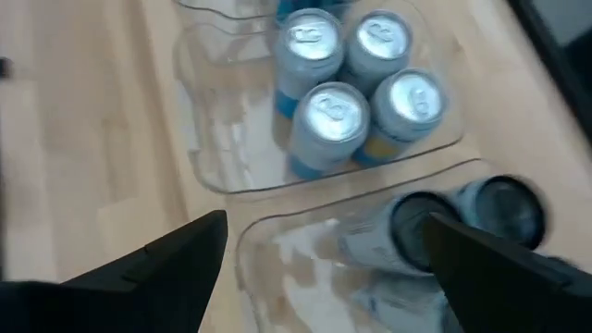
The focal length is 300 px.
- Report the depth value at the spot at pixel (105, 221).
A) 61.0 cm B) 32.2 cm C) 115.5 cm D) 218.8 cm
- B
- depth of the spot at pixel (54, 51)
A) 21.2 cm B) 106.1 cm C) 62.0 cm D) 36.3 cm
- D
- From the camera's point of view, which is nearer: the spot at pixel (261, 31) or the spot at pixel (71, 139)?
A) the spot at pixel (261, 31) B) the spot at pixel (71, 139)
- B
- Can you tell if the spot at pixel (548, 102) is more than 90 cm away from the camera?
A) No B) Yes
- A
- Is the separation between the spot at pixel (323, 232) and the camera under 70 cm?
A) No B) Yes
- B
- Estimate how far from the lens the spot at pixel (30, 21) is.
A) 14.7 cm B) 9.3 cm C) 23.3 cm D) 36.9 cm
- D
